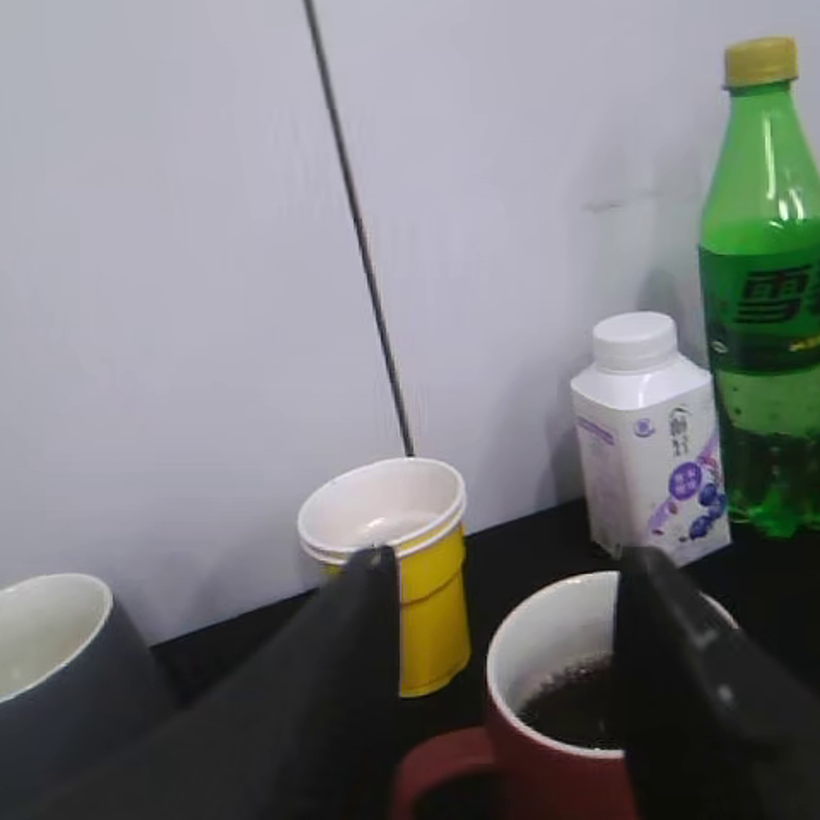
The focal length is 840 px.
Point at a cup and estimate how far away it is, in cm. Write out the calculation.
Location: (398, 503)
Opposite edges: (354, 470), (469, 643)
Size in the image = √((469 − 354)² + (643 − 470)²) = 208 px
Actual size ≈ 9.3 cm
Distance = focal length × actual size / size in the image = 840 × 9.3 / 208 = 37.6 cm
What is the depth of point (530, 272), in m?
0.443
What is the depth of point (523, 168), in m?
0.425
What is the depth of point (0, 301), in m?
0.365
